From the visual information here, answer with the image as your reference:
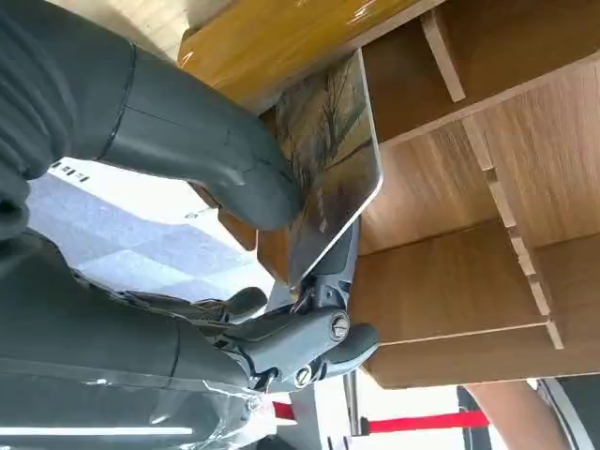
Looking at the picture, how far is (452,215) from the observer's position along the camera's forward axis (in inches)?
8.45

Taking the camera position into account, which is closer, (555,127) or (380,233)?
(555,127)

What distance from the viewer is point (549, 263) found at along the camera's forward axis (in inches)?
8.30

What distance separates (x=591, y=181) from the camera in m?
0.183

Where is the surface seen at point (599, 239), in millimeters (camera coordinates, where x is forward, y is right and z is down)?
(204, 155, 7)

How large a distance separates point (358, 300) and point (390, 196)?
66mm

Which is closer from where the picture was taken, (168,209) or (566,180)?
(566,180)

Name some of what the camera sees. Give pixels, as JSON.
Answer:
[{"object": "glossy card", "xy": [329, 159]}]

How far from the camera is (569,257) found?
0.208 m

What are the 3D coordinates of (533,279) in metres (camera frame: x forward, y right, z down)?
(0.163, 0.096, 0.023)

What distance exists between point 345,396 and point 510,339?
1341 millimetres

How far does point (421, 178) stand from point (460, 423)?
1.471 m

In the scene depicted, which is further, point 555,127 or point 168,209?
point 168,209

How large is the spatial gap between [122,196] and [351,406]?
1396mm

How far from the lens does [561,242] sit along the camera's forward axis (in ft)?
0.696

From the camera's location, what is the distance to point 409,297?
0.222m

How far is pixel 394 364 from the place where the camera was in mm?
235

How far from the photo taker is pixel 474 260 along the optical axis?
0.692ft
